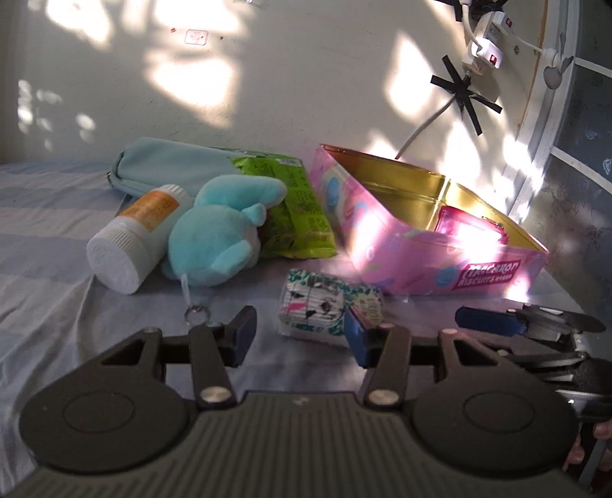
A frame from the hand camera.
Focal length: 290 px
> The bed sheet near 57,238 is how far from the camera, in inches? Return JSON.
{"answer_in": 8.2}
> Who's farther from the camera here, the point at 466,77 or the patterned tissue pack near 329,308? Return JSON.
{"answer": "point at 466,77"}
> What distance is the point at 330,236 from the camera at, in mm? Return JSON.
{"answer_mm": 285}
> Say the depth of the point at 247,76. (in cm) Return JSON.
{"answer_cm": 37.7}
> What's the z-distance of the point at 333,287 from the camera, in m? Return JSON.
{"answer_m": 0.214}
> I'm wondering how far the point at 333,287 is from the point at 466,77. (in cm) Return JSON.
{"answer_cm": 52.4}
